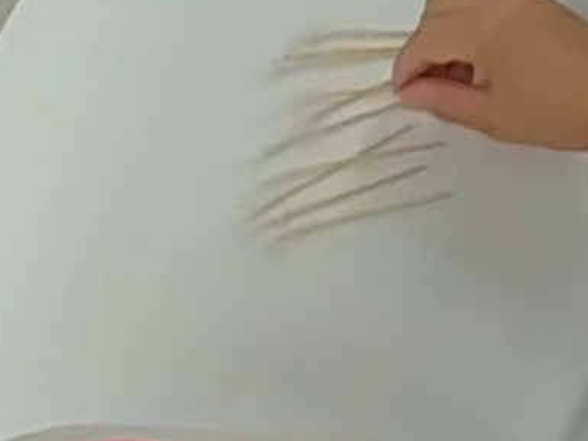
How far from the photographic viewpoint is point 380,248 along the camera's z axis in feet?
1.917

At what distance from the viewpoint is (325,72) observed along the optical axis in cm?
61.3

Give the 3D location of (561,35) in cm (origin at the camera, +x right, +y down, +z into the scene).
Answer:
(12.4, -8.5, 51.7)

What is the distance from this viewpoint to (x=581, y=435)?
54.6 centimetres

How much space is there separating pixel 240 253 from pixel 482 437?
0.153 m

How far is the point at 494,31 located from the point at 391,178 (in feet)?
0.343

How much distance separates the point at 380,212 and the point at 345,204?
19mm

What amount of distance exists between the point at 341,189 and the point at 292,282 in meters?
0.056

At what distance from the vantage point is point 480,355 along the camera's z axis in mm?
565

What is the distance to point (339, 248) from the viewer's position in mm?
584

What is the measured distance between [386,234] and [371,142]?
0.051 m

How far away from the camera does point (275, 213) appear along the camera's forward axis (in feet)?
1.947

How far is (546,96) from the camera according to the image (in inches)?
20.67

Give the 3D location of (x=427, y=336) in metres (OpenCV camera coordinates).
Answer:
(0.068, 0.059, 0.570)

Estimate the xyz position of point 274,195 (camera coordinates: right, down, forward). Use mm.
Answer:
(-10, -13, 597)

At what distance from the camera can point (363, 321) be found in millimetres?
571

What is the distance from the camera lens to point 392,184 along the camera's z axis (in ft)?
1.947
